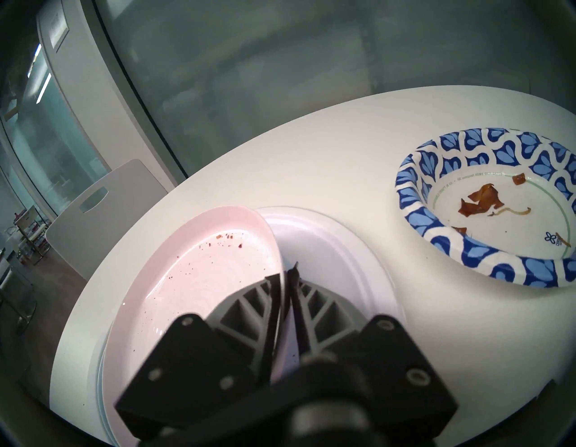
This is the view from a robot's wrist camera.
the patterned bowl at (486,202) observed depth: 16.4 cm
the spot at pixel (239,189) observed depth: 35.1 cm
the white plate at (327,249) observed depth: 17.5 cm
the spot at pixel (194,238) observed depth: 21.3 cm
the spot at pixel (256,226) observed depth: 17.1 cm
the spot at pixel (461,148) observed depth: 18.8 cm
